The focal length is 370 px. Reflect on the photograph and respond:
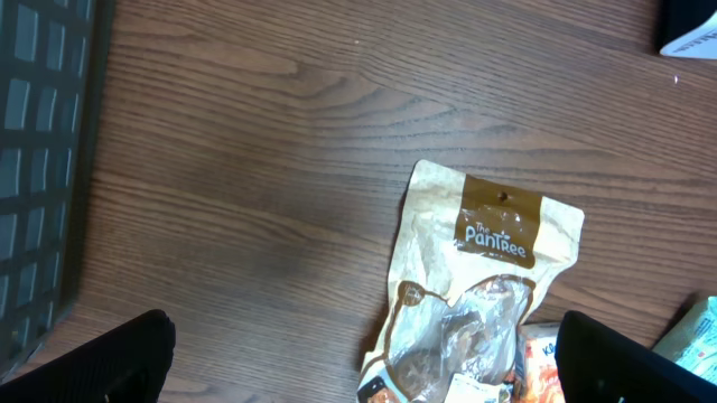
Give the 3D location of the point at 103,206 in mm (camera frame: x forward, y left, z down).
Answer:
(289, 207, 3)

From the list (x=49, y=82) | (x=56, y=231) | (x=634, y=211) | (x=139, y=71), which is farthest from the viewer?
(x=634, y=211)

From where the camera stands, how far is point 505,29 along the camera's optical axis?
11.47 inches

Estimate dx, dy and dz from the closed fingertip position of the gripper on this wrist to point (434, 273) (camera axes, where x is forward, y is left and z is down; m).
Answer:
(0.198, -0.060, 0.023)

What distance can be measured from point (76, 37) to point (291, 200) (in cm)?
17.5

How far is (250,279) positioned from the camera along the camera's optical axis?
12.00 inches

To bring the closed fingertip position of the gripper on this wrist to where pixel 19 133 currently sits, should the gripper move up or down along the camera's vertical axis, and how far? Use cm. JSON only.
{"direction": "up", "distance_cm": 7.1}

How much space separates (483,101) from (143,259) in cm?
30.7

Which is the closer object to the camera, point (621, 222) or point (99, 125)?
point (99, 125)

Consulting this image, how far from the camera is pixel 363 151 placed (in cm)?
29.7

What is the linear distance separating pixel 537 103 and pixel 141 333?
31.5cm

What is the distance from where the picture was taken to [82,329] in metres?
0.302

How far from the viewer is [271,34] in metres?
0.281

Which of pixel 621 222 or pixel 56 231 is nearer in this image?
pixel 56 231

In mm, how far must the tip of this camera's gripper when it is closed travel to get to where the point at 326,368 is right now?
253

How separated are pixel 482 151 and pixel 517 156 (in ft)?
0.100

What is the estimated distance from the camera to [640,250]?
32.3cm

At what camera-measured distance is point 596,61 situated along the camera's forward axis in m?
0.299

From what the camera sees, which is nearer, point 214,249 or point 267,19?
point 267,19

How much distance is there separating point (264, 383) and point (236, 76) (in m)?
0.260

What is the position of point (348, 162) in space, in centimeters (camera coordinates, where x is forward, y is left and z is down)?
(29.8, 1.0, -3.3)

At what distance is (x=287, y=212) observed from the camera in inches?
11.79

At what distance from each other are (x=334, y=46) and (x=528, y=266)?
23.3 cm

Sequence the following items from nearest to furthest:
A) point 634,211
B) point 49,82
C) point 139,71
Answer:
1. point 49,82
2. point 139,71
3. point 634,211

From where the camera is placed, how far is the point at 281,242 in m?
0.303

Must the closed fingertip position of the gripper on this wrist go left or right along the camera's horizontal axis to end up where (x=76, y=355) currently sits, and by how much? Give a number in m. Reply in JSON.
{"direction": "left", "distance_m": 0.051}

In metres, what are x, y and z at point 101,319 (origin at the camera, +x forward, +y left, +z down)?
(0.302, 0.218, 0.098)
